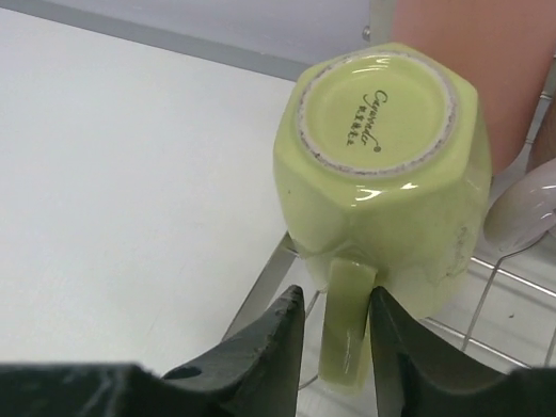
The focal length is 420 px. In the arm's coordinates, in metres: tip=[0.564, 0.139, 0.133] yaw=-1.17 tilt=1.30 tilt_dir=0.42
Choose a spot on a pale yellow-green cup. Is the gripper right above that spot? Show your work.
Pale yellow-green cup: pixel (383, 160)
Where the gripper would land: (337, 295)
Offset right in the image ≈ 0.016 m
Offset up in the image ≈ 0.023 m
Image right, in the arm's axes = (cos(yaw), sin(yaw)) = (cos(-1.17), sin(-1.17)) = (0.390, -0.921)
Image up, in the arm's axes = (-sin(yaw), cos(yaw)) = (0.921, 0.390)
Move = offset right × image right + offset up × image up = 0.016 × (0.390, -0.921) + 0.023 × (0.921, 0.390) = (0.027, -0.006) m
Target = tip + move = (0.564, 0.139) + (0.027, -0.006) = (0.591, 0.133) m
Length of the move = √(0.027² + (-0.006)²) = 0.028 m
Lined up (within 0.02 m)? 0.028 ≥ 0.02, so no
